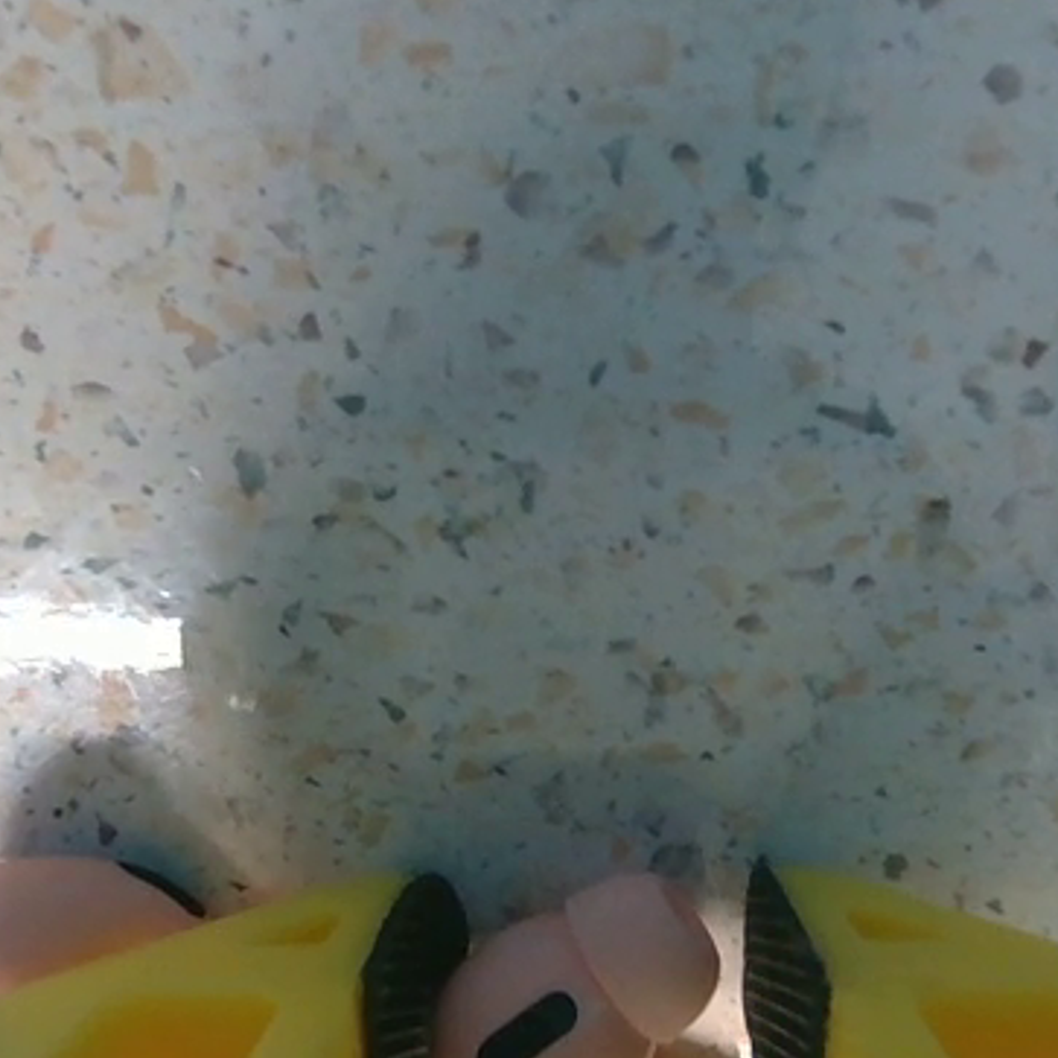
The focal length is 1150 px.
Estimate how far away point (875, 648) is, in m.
0.084
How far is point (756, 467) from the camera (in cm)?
7.9
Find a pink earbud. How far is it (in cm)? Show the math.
Pixel: (552, 1027)
Edges: (438, 1024), (689, 1024)
Span in pixels = 689 − 438 = 251 px
Real span ≈ 1.9 cm
Distance from the camera = focal length × real span / span in pixels = 1150 × 1.9 / 251 = 8.7 cm
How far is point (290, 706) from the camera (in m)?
0.085
